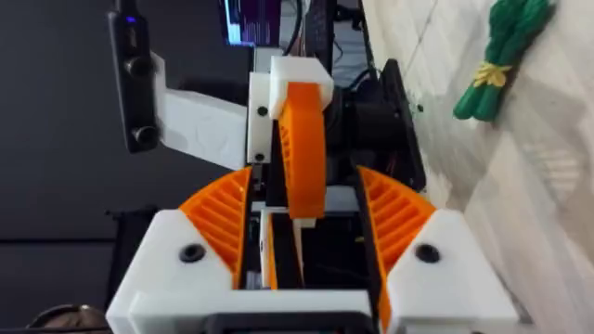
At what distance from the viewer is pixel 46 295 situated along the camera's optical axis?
1.771m

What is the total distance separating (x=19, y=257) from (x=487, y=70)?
91.76 inches

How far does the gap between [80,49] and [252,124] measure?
2457mm

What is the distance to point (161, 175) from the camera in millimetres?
2047

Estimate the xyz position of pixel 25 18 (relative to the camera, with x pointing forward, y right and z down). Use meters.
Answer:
(2.172, -1.765, -0.924)

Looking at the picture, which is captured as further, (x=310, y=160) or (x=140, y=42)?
(x=140, y=42)

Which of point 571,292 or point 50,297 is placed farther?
point 50,297

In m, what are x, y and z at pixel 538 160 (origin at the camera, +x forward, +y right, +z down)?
(0.233, 0.163, -0.001)

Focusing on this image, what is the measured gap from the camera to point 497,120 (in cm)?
27.3

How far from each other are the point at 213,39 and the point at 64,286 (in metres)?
1.743

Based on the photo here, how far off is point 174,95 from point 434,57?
274 millimetres

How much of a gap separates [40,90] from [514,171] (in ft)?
8.349

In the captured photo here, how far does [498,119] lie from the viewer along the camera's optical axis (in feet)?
0.891

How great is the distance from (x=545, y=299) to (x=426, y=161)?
18.7 cm

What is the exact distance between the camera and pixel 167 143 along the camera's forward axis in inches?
12.43

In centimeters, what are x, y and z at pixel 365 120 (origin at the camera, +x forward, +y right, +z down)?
(40.7, 7.7, -5.0)

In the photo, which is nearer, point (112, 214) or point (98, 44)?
point (112, 214)

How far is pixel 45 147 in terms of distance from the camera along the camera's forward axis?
197.5 centimetres

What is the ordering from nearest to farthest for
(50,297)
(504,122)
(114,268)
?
1. (504,122)
2. (114,268)
3. (50,297)

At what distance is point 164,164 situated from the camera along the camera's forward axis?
2069mm

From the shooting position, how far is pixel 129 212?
5.407 feet

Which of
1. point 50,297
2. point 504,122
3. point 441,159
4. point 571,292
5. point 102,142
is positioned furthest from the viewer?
point 102,142

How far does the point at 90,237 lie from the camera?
6.188 feet
